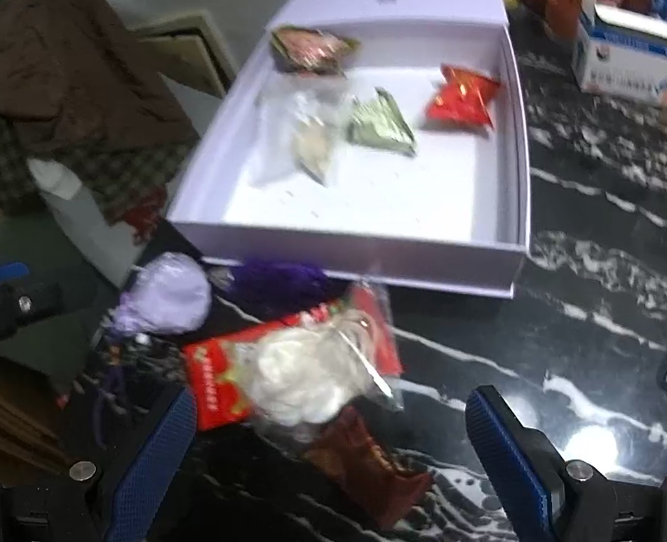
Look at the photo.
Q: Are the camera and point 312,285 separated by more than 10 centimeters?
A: Yes
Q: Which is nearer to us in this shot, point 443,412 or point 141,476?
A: point 141,476
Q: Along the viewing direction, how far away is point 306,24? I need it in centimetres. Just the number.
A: 31.0
